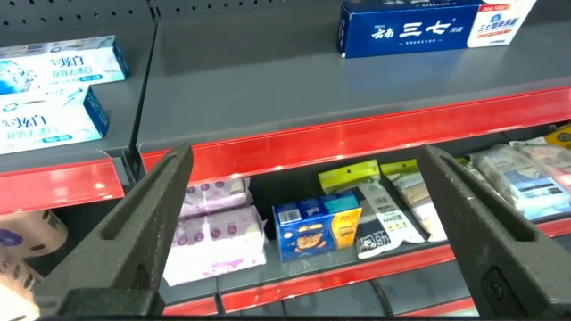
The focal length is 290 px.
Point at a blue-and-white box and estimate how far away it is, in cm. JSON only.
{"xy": [387, 27], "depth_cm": 35.3}
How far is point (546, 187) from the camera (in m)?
0.70
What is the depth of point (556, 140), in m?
0.82
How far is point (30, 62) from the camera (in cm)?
32.2
